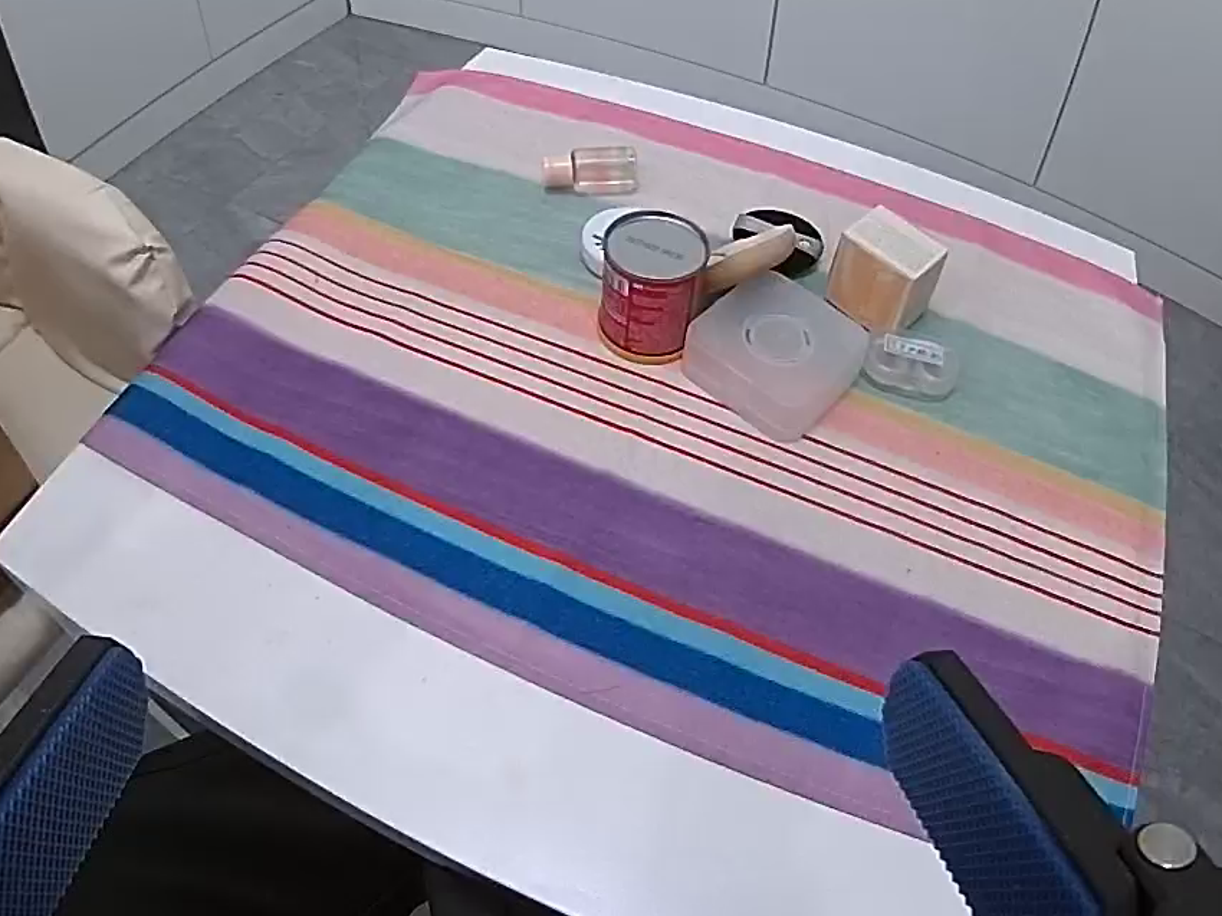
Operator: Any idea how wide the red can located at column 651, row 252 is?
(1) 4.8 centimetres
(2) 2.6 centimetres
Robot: 1
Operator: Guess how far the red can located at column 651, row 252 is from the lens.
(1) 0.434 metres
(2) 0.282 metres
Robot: 1
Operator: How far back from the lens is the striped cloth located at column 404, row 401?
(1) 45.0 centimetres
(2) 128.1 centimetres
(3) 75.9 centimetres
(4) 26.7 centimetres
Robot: 1
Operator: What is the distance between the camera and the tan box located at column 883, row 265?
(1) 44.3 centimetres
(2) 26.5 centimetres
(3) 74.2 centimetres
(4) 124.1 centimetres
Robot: 1
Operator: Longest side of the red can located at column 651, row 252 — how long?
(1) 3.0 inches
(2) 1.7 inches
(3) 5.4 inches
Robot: 1
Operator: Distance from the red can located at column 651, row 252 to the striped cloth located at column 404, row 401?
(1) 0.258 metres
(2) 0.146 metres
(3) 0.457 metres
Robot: 2
